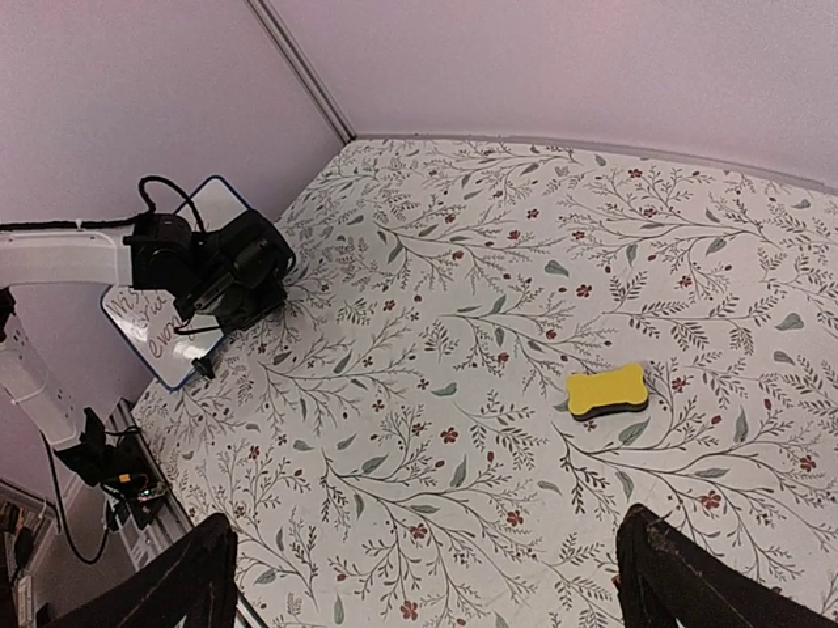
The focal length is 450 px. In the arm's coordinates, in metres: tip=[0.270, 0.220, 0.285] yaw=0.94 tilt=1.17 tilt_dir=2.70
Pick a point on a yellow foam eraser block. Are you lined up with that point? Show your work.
Yellow foam eraser block: pixel (616, 391)
Where the gripper would land if it went straight down: (574, 585)
Gap right in the picture ≈ 0.062 m
Gap up in the picture ≈ 0.148 m
Picture right, in the arm's axes = (cos(yaw), sin(yaw)) = (cos(0.94), sin(0.94)) = (0.590, 0.808)
Picture up, in the arm's axes = (-sin(yaw), cos(yaw)) = (-0.808, 0.590)
Move = gap right * picture right + gap up * picture up = 0.062 * (0.590, 0.808) + 0.148 * (-0.808, 0.590) = (-0.083, 0.137) m
Goal = tip + move = (0.270, 0.220) + (-0.083, 0.137) = (0.187, 0.357) m
Distance to move = sqrt((-0.083)^2 + 0.137^2) = 0.160 m
Lined up (within 0.02 m)? 0.160 >= 0.02, so no
